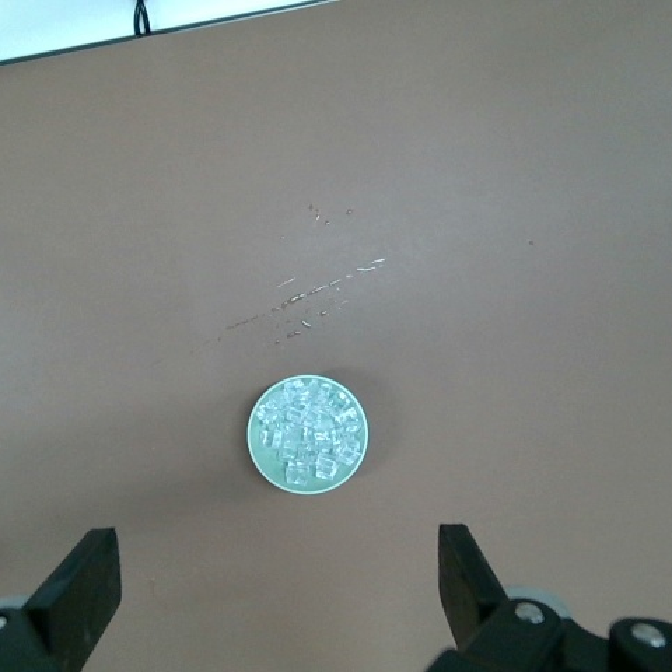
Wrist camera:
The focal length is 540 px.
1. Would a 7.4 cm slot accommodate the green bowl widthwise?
No.
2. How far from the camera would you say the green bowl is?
It's roughly 61.6 cm from the lens.
